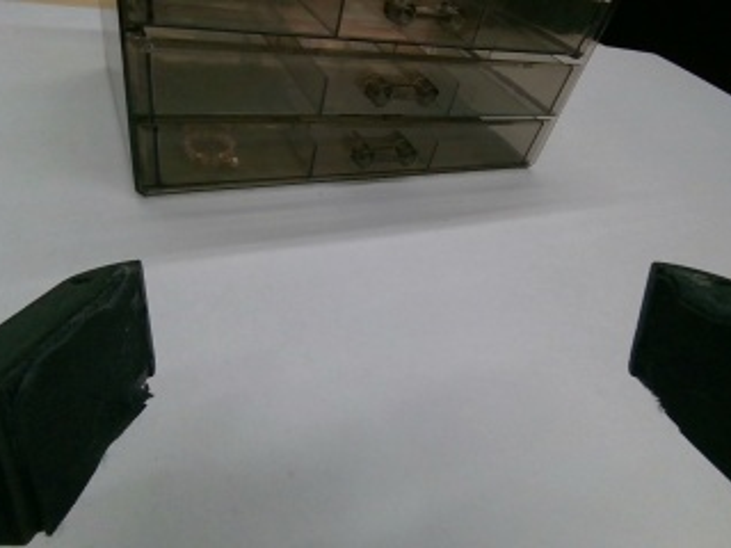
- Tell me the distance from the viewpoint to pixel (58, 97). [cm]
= 25.6
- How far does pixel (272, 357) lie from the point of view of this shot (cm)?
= 17.0
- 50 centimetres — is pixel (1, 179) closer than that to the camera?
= yes
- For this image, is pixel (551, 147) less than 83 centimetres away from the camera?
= yes
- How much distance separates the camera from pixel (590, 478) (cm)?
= 16.6
